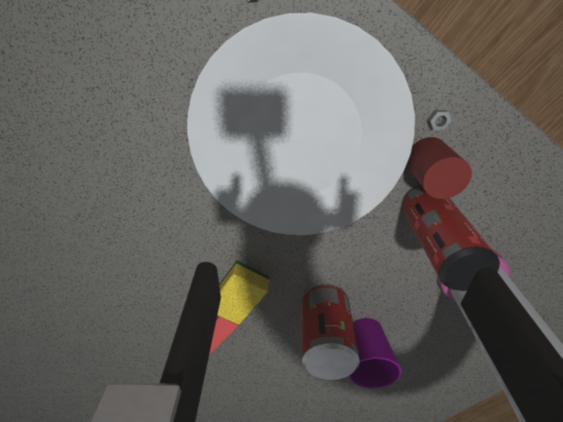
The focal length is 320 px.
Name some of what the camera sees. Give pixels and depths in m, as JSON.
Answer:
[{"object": "cup", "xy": [374, 348], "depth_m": 0.466}, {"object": "can", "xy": [448, 239], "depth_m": 0.304}, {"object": "nut", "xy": [444, 121], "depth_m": 0.350}, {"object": "plate", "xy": [301, 124], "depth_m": 0.361}, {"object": "sponge", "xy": [241, 292], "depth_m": 0.463}, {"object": "cylinder", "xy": [439, 168], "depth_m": 0.319}]

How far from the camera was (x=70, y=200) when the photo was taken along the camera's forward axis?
43.4cm

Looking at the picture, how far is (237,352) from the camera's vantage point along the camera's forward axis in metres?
0.59

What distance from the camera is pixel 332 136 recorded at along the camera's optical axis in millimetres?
367

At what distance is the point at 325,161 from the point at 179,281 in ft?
0.98

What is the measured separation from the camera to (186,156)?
39.3 centimetres

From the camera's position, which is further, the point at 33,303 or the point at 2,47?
the point at 33,303

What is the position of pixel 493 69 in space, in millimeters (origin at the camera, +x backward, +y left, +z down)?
(-1173, -774, -517)

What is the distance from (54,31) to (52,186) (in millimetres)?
194

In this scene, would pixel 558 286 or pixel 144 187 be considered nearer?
pixel 144 187

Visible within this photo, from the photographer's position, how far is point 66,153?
15.70 inches

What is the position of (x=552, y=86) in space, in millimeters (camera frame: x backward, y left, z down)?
(-1191, -1009, -463)

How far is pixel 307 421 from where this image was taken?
0.70 m

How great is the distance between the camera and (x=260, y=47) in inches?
12.37

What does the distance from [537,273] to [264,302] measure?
1.326ft

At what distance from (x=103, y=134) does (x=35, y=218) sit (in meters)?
0.18

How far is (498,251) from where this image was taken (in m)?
0.44

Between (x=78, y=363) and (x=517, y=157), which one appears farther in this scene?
(x=78, y=363)
